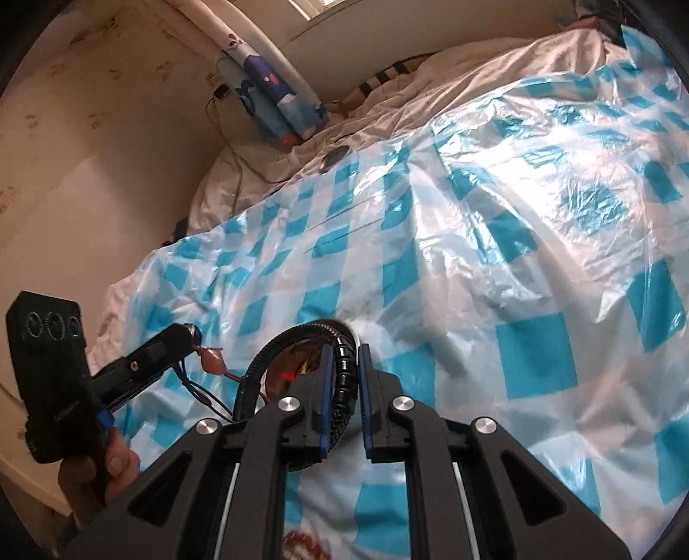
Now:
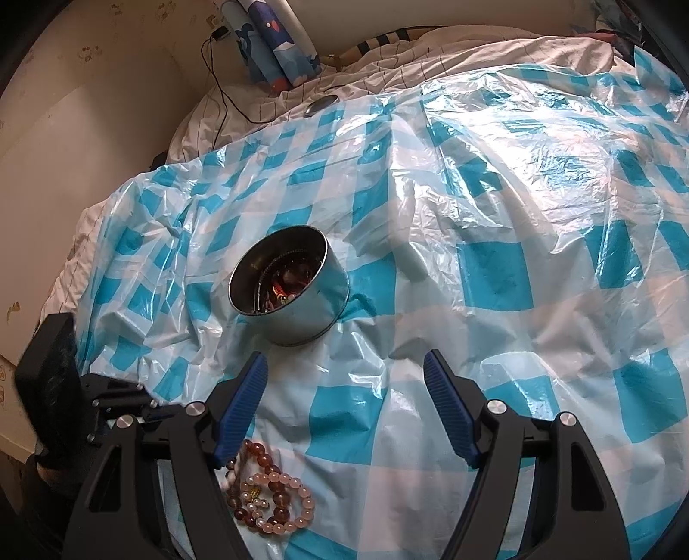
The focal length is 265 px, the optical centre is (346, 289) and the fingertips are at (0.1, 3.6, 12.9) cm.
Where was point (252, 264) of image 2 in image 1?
[285, 358]
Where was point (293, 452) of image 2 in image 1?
[341, 541]
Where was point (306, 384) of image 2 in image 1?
[350, 482]
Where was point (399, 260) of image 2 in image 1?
[437, 352]
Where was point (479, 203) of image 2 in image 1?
[515, 269]
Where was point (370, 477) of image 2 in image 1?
out of view
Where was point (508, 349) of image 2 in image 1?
[551, 435]
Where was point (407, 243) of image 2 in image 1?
[444, 334]
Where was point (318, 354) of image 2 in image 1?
[360, 452]
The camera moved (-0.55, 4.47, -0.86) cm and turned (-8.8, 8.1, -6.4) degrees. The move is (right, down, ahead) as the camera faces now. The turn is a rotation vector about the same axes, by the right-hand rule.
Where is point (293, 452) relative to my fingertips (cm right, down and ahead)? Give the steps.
Same point in image 1: (341, 541)
Lens distortion: too large to triangulate
Depth by eye: about 15.9 cm
Right of the camera: about -3.7 cm
Down from the camera: about 11.5 cm
From the fingertips = (right, down, depth) - fingertips = (-3.7, 11.5, 15.9) - (0.1, 3.6, 12.9) = (-3.8, 7.9, 3.0) cm
Would closing now pinch that exact spot? no
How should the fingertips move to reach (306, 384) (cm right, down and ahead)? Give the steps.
Same point in image 1: (350, 482)
Lens distortion: too large to triangulate
Depth by eye: about 18.6 cm
Right of the camera: about -2.9 cm
Down from the camera: about 7.1 cm
From the fingertips = (right, down, depth) - fingertips = (-2.9, 7.1, 18.6) - (0.1, 3.6, 12.9) = (-3.0, 3.5, 5.7) cm
Would closing now pinch that exact spot? no
